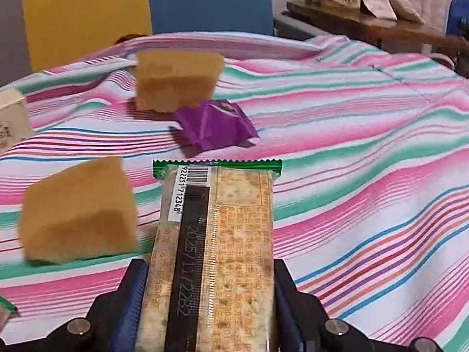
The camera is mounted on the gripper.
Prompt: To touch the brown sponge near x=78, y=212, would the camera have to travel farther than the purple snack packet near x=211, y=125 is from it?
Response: No.

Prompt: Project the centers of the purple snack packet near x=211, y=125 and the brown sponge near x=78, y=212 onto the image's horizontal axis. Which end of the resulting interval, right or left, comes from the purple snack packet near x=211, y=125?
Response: Right.

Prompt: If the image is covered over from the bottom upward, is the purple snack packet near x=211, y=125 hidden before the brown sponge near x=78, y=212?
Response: No.

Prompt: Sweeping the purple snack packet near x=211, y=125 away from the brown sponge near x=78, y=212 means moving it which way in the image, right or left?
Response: Right.

